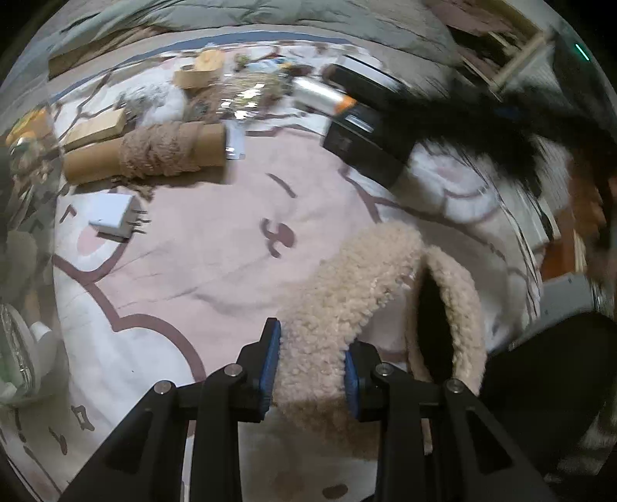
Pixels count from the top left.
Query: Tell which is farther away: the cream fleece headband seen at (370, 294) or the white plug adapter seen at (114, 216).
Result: the white plug adapter
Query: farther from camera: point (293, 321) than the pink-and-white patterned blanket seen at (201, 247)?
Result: no
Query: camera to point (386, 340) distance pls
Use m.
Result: about 0.198 m
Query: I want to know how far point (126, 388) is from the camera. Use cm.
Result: about 12.9 cm
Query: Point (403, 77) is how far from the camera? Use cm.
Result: about 43.8 cm
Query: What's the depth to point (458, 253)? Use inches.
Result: about 10.5 in
